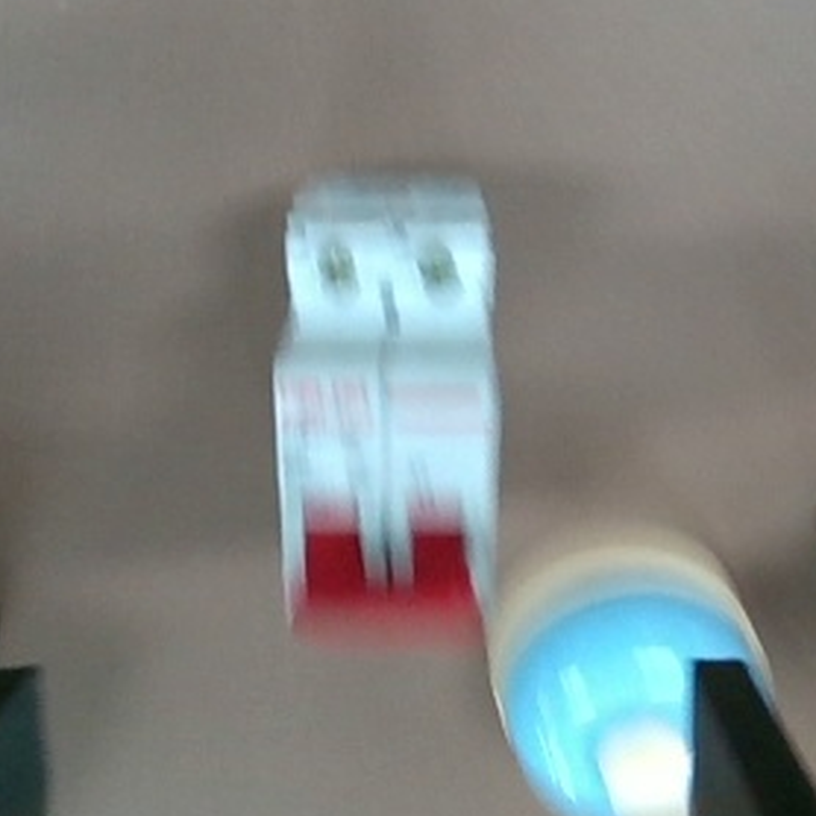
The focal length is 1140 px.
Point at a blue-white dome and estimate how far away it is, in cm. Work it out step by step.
Location: (626, 679)
Opposite edges: (517, 753), (753, 635)
Size in the image = √((753 − 517)² + (753 − 635)²) = 264 px
True size ≈ 5.9 cm
Depth = focal length × true size / size in the image = 1140 × 5.9 / 264 = 25.5 cm
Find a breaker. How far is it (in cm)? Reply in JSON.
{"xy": [385, 435], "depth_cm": 19.1}
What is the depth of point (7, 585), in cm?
27.5
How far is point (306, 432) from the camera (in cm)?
19.1
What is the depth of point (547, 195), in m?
0.243
